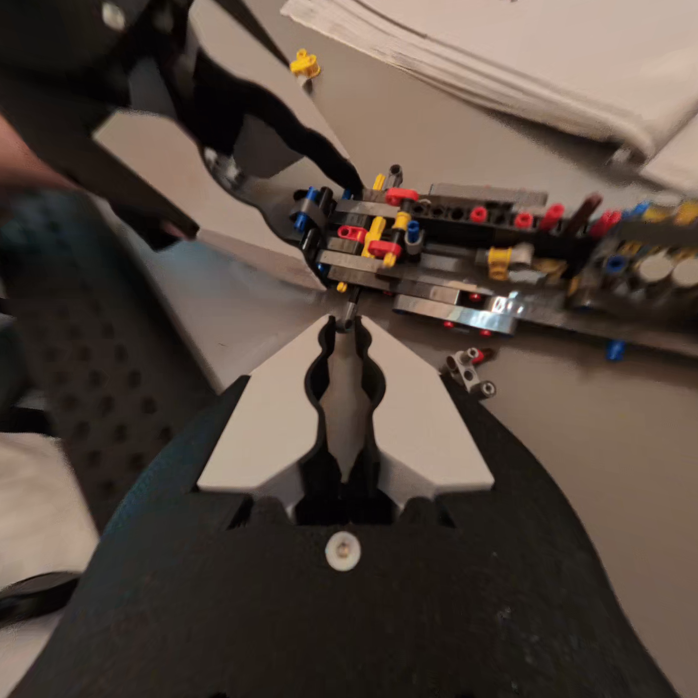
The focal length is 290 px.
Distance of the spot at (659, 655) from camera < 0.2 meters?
Yes
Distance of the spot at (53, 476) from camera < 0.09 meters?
No
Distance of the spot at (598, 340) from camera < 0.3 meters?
Yes
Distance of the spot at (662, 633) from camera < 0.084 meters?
No
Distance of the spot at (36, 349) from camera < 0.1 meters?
No
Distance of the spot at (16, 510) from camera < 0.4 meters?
Yes
